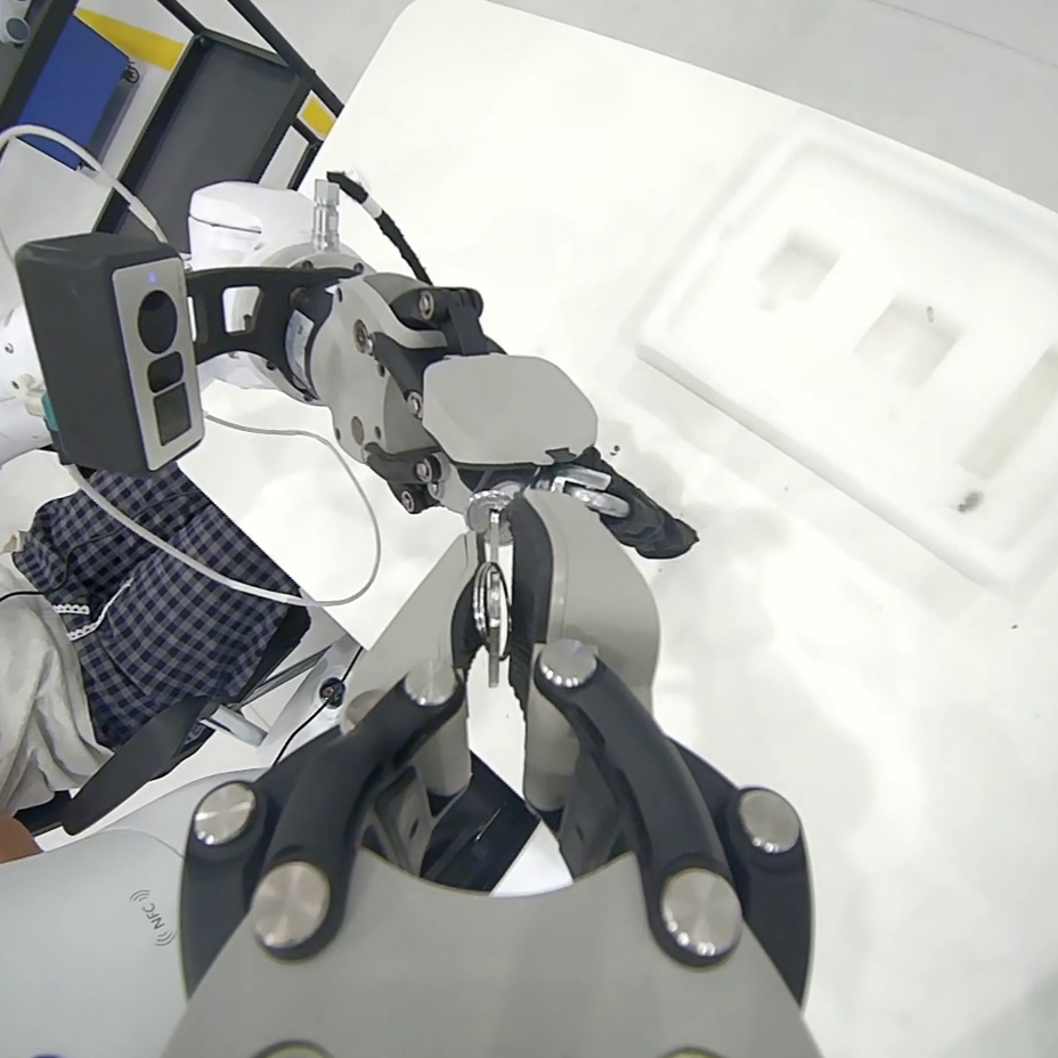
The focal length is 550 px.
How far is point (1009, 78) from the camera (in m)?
0.878
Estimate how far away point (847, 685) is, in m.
0.391
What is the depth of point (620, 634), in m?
0.097
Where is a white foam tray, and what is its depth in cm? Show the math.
Location: (926, 339)
Endpoints: (828, 480), (1015, 200)
Size in the image = sqrt((1015 - 828)**2 + (480 - 200)**2) = 337 px
True size ~ 22.9 cm
Depth = focal length * true size / size in the image = 550 * 22.9 / 337 = 37.4 cm
